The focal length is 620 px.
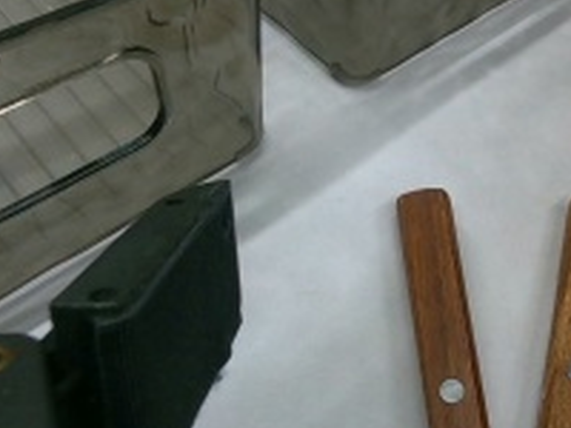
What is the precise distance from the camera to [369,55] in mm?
208

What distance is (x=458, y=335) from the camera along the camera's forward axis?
0.512 ft

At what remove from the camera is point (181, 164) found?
7.14 inches

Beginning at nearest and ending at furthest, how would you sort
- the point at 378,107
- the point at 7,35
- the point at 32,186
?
1. the point at 7,35
2. the point at 32,186
3. the point at 378,107

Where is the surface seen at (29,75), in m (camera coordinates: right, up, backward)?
(-0.048, 0.027, -0.129)

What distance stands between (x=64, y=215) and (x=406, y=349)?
9.3 centimetres

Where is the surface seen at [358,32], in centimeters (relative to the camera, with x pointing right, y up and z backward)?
(2.4, 5.9, -20.0)

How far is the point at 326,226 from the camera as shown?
0.617ft

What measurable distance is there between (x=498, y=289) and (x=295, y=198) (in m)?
0.067

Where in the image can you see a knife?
(446, 332)

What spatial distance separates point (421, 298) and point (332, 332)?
0.026 metres

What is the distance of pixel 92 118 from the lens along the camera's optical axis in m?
0.206

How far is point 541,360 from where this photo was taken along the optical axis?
0.535ft

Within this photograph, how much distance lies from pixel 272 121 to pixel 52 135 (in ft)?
0.218

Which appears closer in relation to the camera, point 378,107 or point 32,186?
point 32,186

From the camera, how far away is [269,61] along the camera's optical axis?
0.743ft

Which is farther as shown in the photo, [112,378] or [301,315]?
[301,315]

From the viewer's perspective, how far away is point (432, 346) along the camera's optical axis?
0.156 metres
